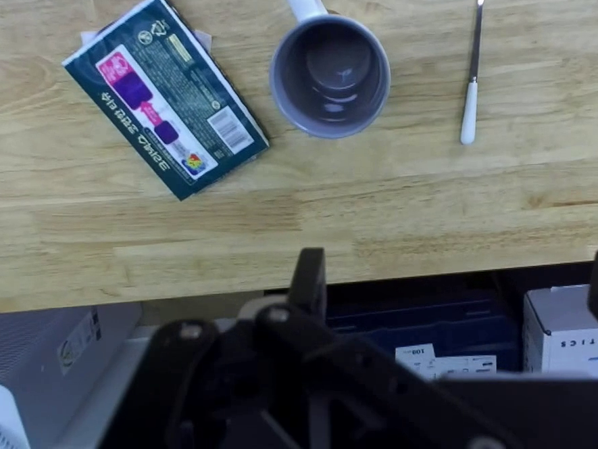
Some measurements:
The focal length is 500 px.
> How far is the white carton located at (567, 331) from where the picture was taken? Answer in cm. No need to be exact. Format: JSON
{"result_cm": 76}
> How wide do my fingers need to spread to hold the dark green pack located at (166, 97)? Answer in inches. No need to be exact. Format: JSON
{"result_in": 4}
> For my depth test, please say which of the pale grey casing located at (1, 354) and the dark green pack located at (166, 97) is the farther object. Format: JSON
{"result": "pale grey casing"}
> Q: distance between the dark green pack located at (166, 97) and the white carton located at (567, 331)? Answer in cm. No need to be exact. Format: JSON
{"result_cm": 65}
